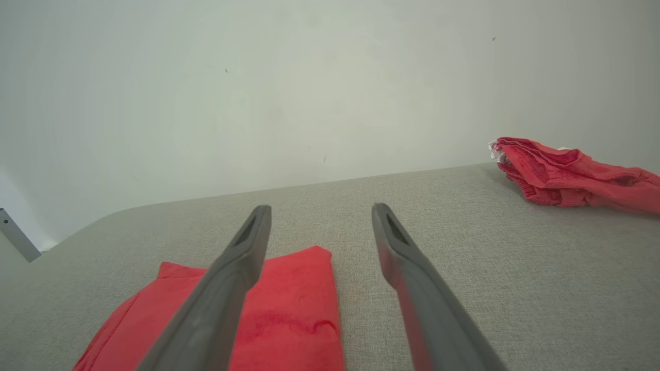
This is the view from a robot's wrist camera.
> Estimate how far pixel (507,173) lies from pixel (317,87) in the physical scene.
41.7 cm
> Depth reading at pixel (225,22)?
53.5 cm
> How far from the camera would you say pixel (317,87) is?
57.1 cm
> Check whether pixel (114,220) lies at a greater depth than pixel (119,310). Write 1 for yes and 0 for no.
1
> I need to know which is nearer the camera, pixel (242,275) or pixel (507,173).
Pixel (242,275)
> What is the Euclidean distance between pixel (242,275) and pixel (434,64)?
59.6 cm
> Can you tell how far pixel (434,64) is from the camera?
52.1 cm
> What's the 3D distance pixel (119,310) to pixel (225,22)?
57.9 cm
